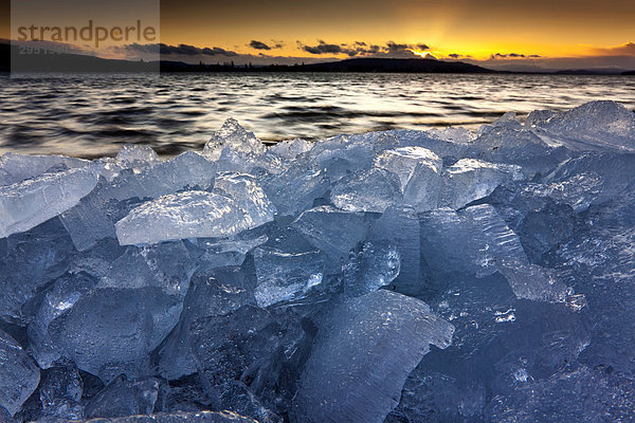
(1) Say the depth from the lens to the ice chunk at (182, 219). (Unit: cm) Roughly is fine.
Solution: 75
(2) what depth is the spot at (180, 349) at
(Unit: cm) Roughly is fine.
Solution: 72
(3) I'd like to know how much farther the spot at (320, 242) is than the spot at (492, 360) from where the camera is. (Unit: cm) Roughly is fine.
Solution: 11
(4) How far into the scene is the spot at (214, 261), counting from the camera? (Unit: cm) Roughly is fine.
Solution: 81
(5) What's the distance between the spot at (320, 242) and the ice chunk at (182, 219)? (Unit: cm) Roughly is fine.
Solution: 20
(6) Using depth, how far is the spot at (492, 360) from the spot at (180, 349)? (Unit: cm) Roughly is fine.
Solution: 40
